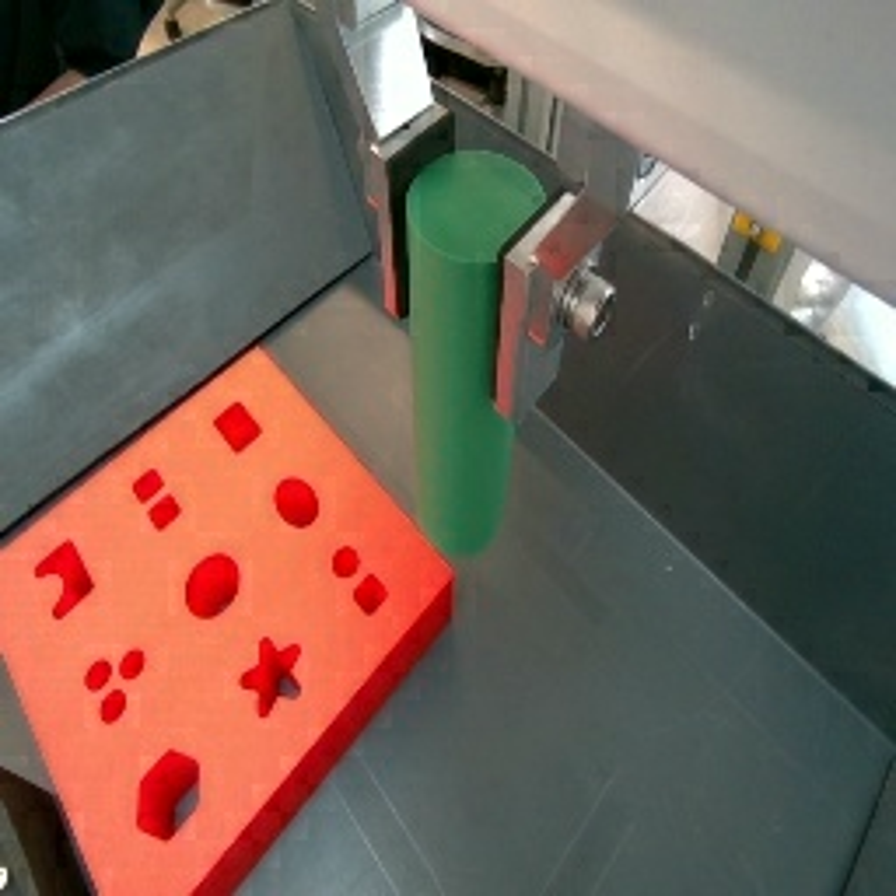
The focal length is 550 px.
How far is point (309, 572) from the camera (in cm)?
35.6
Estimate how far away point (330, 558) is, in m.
0.360
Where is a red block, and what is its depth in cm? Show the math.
Pixel: (183, 687)
Endpoints: (73, 494), (317, 779)
Size in the image = sqrt((317 - 73)**2 + (779 - 494)**2) = 375 px
Physical size ~ 23.0 cm
Depth = focal length * physical size / size in the image = 550 * 23.0 / 375 = 33.7 cm
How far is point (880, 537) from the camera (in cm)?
31.6
